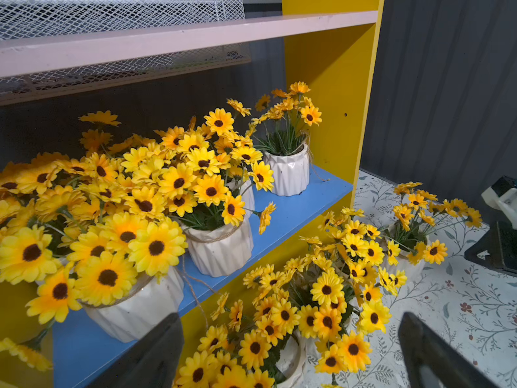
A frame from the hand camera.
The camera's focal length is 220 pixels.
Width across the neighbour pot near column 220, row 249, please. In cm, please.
8.3 centimetres
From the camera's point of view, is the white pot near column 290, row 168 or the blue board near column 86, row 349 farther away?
the white pot
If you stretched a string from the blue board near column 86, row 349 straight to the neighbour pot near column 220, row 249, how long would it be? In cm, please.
17.5 centimetres
